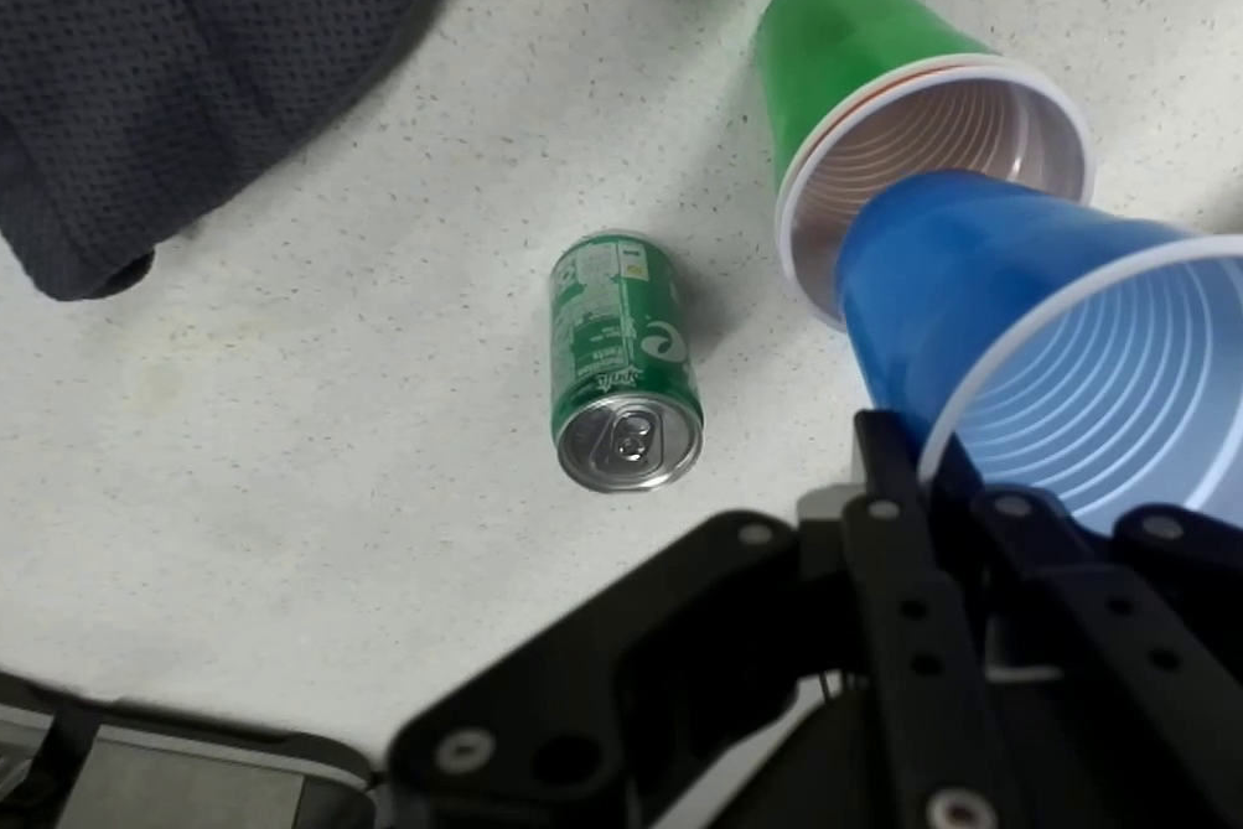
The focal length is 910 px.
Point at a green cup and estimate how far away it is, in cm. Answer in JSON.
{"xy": [845, 41], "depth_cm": 25.9}
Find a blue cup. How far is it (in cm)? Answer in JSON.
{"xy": [987, 244], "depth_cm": 16.6}
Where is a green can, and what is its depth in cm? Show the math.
Location: (617, 320)
Edges: (550, 364), (690, 361)
Size in pixels = sqrt((690 - 550)**2 + (364 - 361)**2) = 140 px
True size ~ 5.4 cm
Distance from the camera = focal length * true size / size in pixels = 910 * 5.4 / 140 = 35.1 cm
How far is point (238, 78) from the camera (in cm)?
27.1
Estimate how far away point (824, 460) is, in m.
0.534
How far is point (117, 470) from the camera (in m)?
0.451
